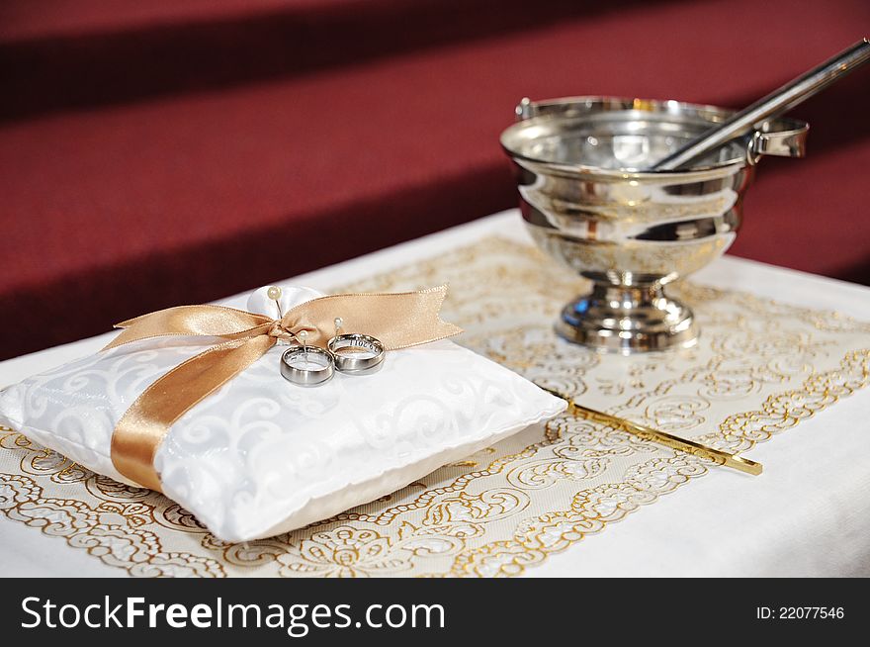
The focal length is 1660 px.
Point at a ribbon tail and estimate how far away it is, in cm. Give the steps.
Position in the image: (376, 317)
Edges: (285, 317), (461, 328)
Size in pixels = √((461 - 285)² + (328 - 317)²) = 176 px
Actual size ≈ 6.7 cm
Depth = focal length · actual size / size in pixels = 1660 · 6.7 / 176 = 63.2 cm
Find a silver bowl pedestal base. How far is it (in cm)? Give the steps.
Position in the image: (628, 320)
Edges: (560, 317), (696, 323)
Size in pixels = √((696 - 560)² + (323 - 317)²) = 136 px
Actual size ≈ 6.1 cm
Depth = focal length · actual size / size in pixels = 1660 · 6.1 / 136 = 74.5 cm
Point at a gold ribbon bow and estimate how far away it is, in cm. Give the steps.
Position in the image: (249, 348)
Edges: (116, 425), (445, 286)
Size in pixels = √((445 - 116)² + (425 - 286)²) = 357 px
Actual size ≈ 13.4 cm
Depth = focal length · actual size / size in pixels = 1660 · 13.4 / 357 = 62.3 cm
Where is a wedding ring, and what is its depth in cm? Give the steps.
Position in the image: (355, 354)
Edges: (326, 346), (383, 356)
Size in pixels = √((383 - 326)² + (356 - 346)²) = 58 px
Actual size ≈ 2.1 cm
Depth = focal length · actual size / size in pixels = 1660 · 2.1 / 58 = 60.1 cm
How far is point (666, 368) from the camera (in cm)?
72.1
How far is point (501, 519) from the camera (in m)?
0.597
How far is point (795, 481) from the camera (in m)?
0.619
